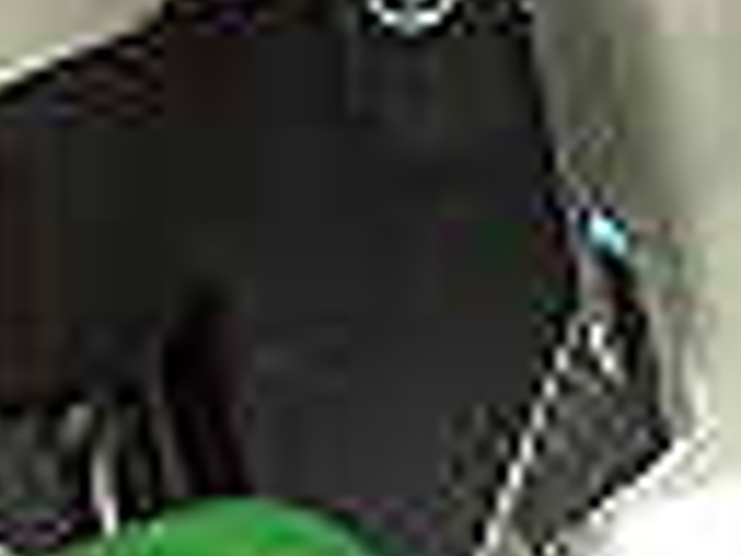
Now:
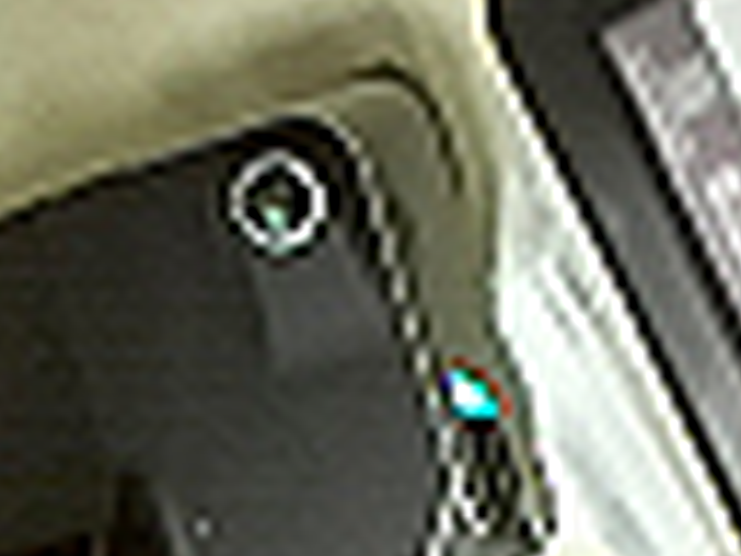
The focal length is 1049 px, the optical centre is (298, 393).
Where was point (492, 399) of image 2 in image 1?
[633, 254]
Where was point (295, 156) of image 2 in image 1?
out of view
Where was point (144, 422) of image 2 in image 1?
[226, 230]
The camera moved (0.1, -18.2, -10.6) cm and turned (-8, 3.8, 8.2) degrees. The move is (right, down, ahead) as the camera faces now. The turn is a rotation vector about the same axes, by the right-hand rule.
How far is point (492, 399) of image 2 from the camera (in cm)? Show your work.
In image 1: (633, 254)
Lens distortion: small
Corrected for the turn = (633, 254) rotated by (8, -3.8, -8.2) degrees = (533, 63)
Shift in y = 63 - 399 = -336 px
Pixels from centre = 63 - 393 = -330 px
Depth = (focal length * move down - pixels from centre * move ahead) / shift = (1049 * (-18.2) - (-330) * (-10.6)) / (-336) = (-19091.8 - 3498) / (-336) = -22589.8 / (-336) = 67.2 cm
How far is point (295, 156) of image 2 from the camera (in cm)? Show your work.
In image 1: out of view, so can't triangulate
Estimated depth: about 60.8 cm
